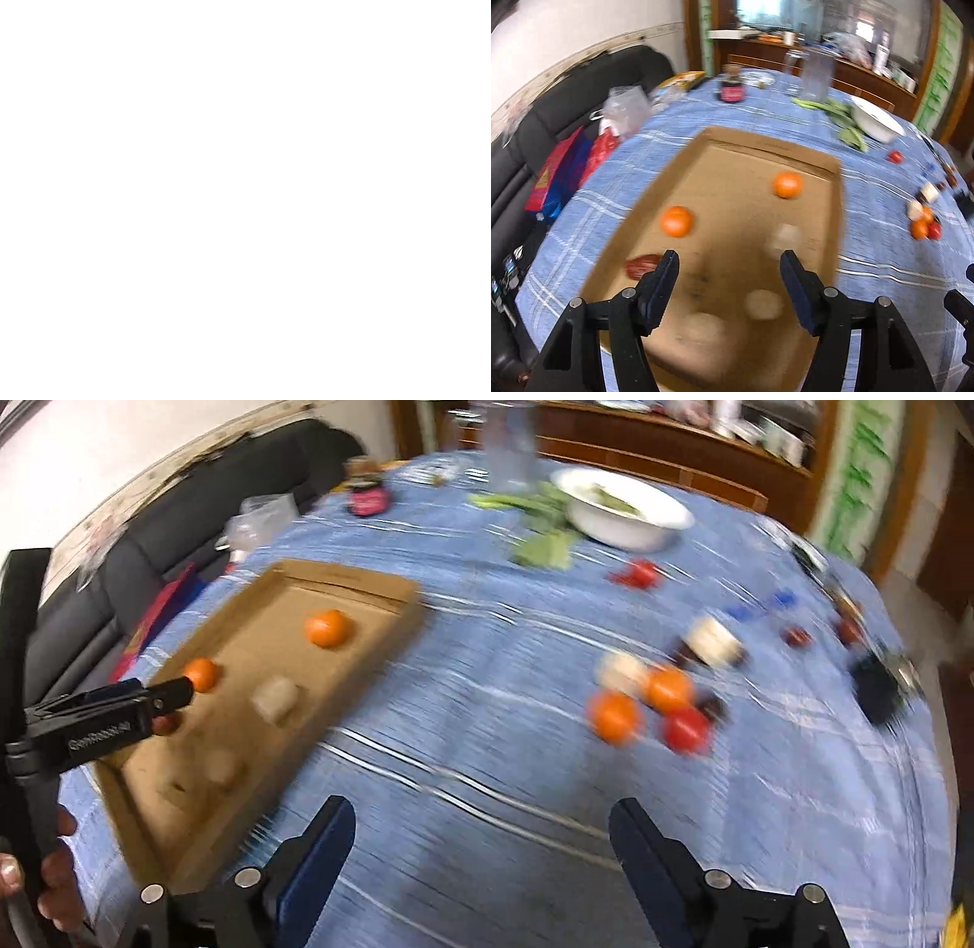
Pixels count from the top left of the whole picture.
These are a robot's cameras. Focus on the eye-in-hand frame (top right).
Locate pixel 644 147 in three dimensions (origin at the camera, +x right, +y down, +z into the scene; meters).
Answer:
(-0.149, -0.084, 0.302)

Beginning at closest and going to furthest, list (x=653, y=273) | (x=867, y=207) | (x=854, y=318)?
(x=854, y=318)
(x=653, y=273)
(x=867, y=207)

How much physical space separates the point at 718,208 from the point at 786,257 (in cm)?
14.0

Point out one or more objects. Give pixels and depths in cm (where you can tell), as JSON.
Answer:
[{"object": "shallow cardboard tray", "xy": [772, 145], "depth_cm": 26.3}, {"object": "glass jug", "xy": [816, 73]}, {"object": "dark red date", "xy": [642, 264], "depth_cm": 16.1}, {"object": "dark jar", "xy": [730, 88], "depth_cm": 38.4}]

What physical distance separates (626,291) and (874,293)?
0.235 meters

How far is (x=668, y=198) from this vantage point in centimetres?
23.5

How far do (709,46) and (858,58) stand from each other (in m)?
1.053

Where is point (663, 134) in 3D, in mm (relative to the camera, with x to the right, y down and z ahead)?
(-123, -110, 323)

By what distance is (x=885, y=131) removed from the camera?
0.304m

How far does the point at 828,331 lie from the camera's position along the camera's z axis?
49mm

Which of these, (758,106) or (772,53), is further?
(772,53)

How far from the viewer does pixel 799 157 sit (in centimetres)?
25.7

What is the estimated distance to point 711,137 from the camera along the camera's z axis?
0.290 m

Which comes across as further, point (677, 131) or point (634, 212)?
point (677, 131)

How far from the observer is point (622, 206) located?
0.762 ft

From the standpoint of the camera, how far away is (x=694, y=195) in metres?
0.242

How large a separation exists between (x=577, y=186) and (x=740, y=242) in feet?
2.143

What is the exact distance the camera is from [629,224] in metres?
0.184
